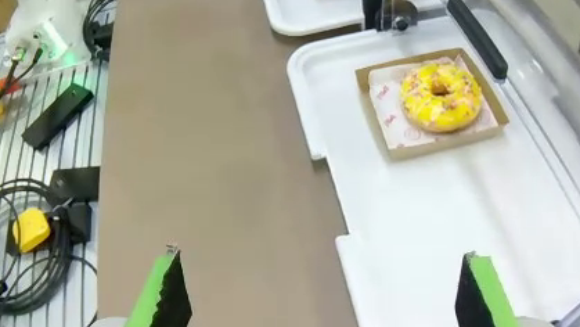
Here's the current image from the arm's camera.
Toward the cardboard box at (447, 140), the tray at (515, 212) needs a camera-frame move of 6 cm left, 7 cm up and 5 cm forward.
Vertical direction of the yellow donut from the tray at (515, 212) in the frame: up
